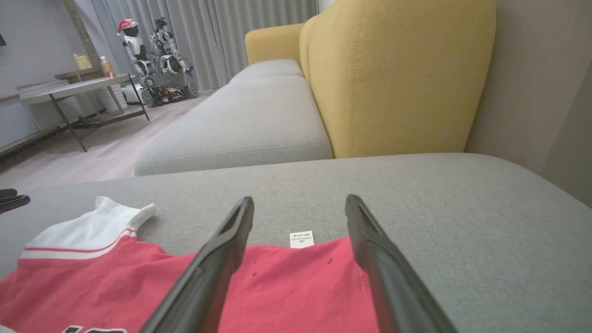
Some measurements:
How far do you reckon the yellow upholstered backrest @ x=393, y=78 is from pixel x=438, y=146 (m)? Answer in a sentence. The distance from the yellow upholstered backrest @ x=393, y=78 to pixel x=438, y=146 is 0.204m.
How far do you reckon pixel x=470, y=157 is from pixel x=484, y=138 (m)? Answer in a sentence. The distance from pixel x=470, y=157 to pixel x=484, y=138 is 0.147m.
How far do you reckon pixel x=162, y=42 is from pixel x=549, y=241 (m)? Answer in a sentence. The distance from pixel x=162, y=42 to pixel x=549, y=241 is 3.735m.
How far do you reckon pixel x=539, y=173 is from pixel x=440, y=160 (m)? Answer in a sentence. The distance from pixel x=539, y=173 to pixel x=440, y=160 is 0.190m.
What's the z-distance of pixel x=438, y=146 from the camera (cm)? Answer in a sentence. Measured from the camera, pixel x=438, y=146 is 53.2cm away.
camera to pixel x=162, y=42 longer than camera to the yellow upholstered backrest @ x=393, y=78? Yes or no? Yes
